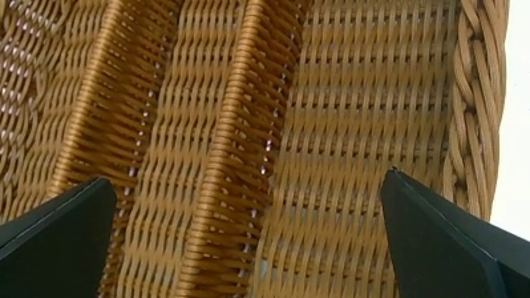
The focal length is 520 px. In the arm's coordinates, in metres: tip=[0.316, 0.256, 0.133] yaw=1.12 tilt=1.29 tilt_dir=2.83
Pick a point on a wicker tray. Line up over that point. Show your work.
Wicker tray: pixel (237, 60)
Where the gripper would land: (353, 240)
Gap right in the image ≈ -0.030 m
Gap up in the image ≈ 0.072 m
Image right, in the arm's axes = (cos(yaw), sin(yaw)) = (cos(1.12), sin(1.12)) = (0.436, 0.900)
Image up, in the arm's axes = (-sin(yaw), cos(yaw)) = (-0.900, 0.436)
Move = gap right × image right + gap up × image up = -0.030 × (0.436, 0.900) + 0.072 × (-0.900, 0.436) = (-0.078, 0.004) m
Target = tip + move = (0.316, 0.256) + (-0.078, 0.004) = (0.238, 0.260) m
Distance to move = √((-0.078)² + 0.004²) = 0.078 m
Lined up before moving (within 0.02 m)? 0.078 ≥ 0.02, so no
